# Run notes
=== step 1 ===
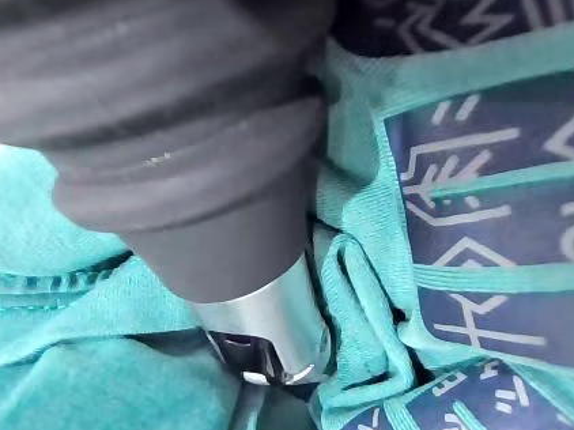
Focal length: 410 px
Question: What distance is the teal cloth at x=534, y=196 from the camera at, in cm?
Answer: 4.9

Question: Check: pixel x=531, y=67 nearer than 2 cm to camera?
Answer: no

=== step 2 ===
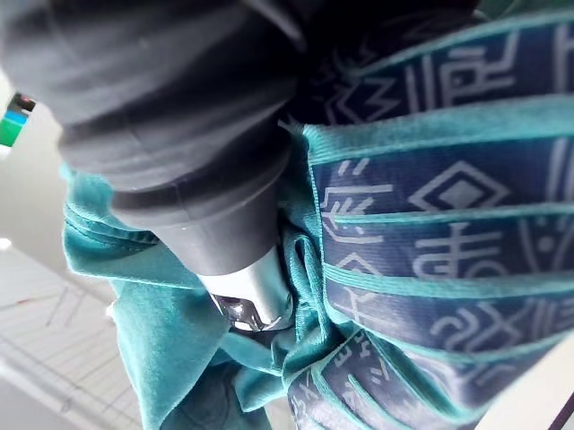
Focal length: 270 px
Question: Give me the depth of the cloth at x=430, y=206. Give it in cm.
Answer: 4.6

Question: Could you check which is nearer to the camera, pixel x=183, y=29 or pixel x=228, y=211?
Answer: pixel x=183, y=29

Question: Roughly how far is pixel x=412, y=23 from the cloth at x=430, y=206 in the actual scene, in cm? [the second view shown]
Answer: 3.1

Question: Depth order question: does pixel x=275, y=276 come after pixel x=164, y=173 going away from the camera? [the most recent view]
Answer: yes

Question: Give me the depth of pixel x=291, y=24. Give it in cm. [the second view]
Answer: 5.1

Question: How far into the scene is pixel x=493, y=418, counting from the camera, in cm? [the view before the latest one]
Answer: 5.9

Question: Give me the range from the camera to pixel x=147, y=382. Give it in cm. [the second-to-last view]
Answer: 7.6

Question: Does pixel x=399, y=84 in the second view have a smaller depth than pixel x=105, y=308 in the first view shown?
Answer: yes

